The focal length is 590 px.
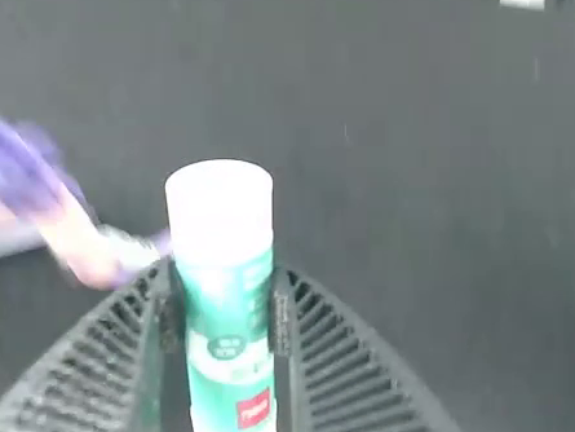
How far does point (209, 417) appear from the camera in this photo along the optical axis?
0.14 meters

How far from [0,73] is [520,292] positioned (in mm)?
334

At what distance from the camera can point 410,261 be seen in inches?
12.71

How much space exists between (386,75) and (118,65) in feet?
0.55

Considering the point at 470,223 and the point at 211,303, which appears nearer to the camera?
the point at 211,303

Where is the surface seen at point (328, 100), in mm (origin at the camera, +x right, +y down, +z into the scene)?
(25, -70, 357)

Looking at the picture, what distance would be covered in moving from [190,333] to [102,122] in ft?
0.82

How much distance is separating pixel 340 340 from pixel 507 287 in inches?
9.17

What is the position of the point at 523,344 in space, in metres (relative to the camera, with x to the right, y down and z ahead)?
(0.120, 0.065, 0.310)

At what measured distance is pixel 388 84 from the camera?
361mm

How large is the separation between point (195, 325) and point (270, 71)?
0.848 ft

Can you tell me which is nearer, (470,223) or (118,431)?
(118,431)

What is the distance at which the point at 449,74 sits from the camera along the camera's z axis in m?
0.36

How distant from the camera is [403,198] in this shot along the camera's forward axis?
336 mm

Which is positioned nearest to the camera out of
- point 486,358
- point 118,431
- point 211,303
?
point 118,431

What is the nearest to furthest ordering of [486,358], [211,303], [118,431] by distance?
[118,431], [211,303], [486,358]

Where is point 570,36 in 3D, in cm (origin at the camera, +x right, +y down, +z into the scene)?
(17.5, -11.1, 37.3)

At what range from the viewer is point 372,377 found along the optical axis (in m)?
0.10

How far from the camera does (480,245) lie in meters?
0.33

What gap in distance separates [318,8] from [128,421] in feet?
1.11

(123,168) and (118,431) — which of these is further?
(123,168)

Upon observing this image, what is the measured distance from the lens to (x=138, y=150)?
1.130ft

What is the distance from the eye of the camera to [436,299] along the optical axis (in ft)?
1.04
